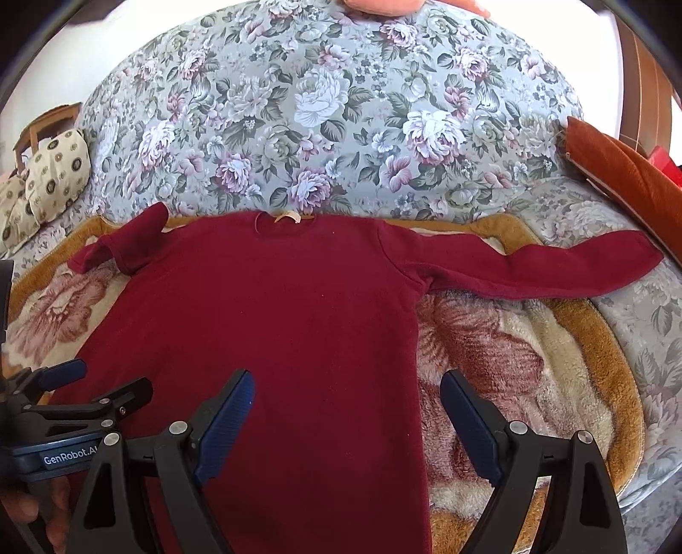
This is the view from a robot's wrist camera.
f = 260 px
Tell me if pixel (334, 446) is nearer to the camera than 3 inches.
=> no
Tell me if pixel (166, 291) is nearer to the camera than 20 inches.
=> yes
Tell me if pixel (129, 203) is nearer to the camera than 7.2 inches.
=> no
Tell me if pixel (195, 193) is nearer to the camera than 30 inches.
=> yes
